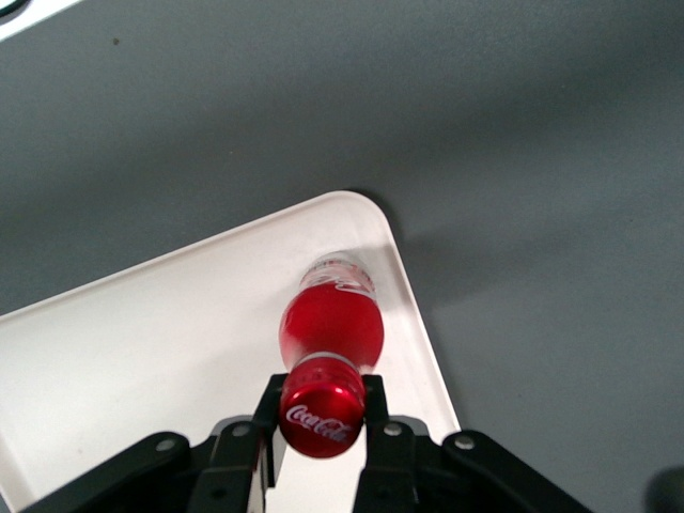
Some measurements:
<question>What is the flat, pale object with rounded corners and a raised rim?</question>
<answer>It is a tray.</answer>
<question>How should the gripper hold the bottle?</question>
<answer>Firmly, but without squeezing it hard.</answer>
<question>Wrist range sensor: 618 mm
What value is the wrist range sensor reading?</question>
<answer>The wrist range sensor reads 618 mm.</answer>
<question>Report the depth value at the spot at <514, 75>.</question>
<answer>27.6 cm</answer>
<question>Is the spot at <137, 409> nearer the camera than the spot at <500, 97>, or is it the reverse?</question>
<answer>the spot at <500, 97></answer>
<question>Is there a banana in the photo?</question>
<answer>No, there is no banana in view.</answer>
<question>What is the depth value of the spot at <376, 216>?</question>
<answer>29.2 cm</answer>
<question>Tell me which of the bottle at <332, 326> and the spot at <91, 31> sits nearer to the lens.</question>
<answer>the bottle at <332, 326></answer>
